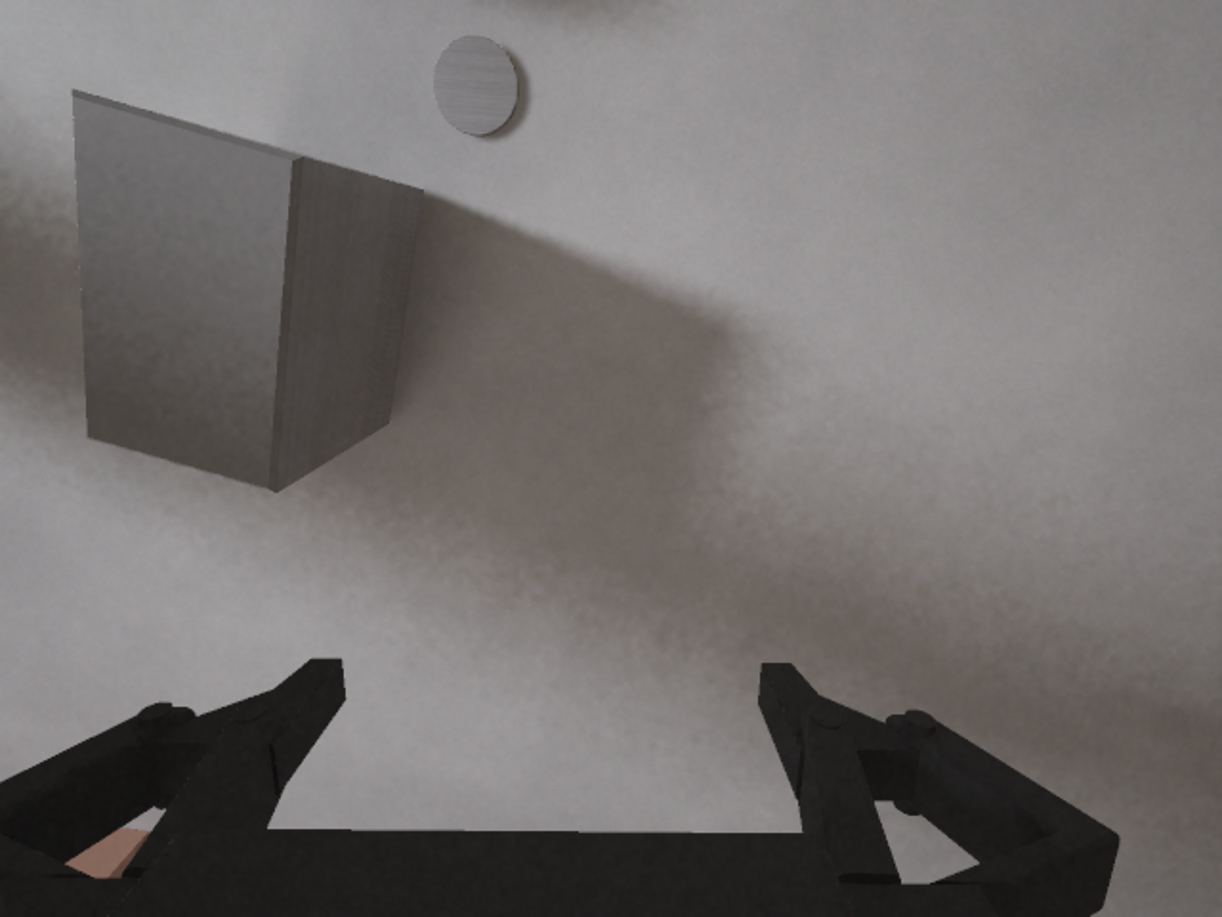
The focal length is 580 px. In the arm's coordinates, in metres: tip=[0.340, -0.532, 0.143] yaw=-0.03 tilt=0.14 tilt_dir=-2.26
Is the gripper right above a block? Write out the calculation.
Block: pixel (233, 295)
Going straight down, the gripper lands at: (596, 511)
Gap right in the picture ≈ -0.066 m
Gap up in the picture ≈ 0.071 m
Picture right, in the arm's axes = (cos(yaw), sin(yaw)) = (cos(-0.03), sin(-0.03)) = (1.000, -0.030)
Picture up, in the arm's axes = (-sin(yaw), cos(yaw)) = (0.030, 1.000)
Move = gap right × picture right + gap up × picture up = -0.066 × (1.000, -0.030) + 0.071 × (0.030, 1.000) = (-0.064, 0.073) m
Target = tip + move = (0.340, -0.532) + (-0.064, 0.073) = (0.276, -0.459) m
Distance to move = √((-0.064)² + 0.073²) = 0.097 m
Lined up (within 0.02 m)? 0.097 ≥ 0.02, so no
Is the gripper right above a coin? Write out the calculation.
Coin: pixel (476, 85)
Going straight down, the gripper lands at: (596, 511)
Gap right in the picture ≈ -0.032 m
Gap up in the picture ≈ 0.121 m
Picture right, in the arm's axes = (cos(yaw), sin(yaw)) = (cos(-0.03), sin(-0.03)) = (1.000, -0.030)
Picture up, in the arm's axes = (-sin(yaw), cos(yaw)) = (0.030, 1.000)
Move = gap right × picture right + gap up × picture up = -0.032 × (1.000, -0.030) + 0.121 × (0.030, 1.000) = (-0.028, 0.122) m
Target = tip + move = (0.340, -0.532) + (-0.028, 0.122) = (0.312, -0.410) m
Distance to move = √((-0.028)² + 0.122²) = 0.125 m
Lined up (within 0.02 m)? 0.125 ≥ 0.02, so no
